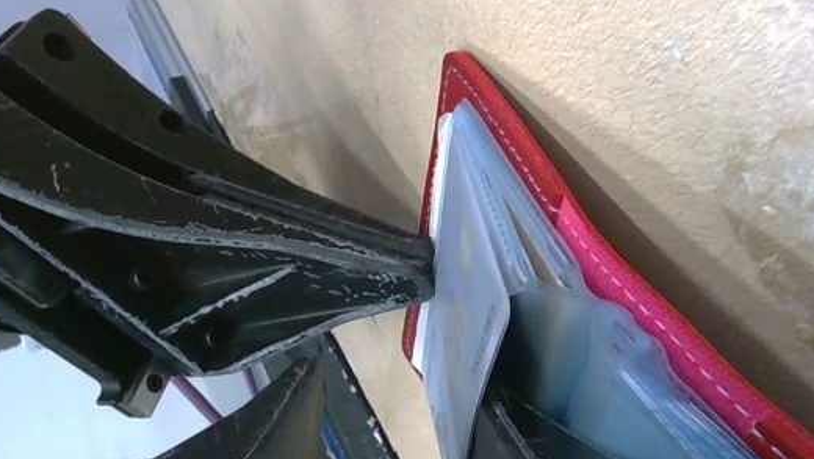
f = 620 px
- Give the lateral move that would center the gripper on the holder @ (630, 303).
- 4.1 centimetres to the right.
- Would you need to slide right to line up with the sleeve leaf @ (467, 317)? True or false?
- True.
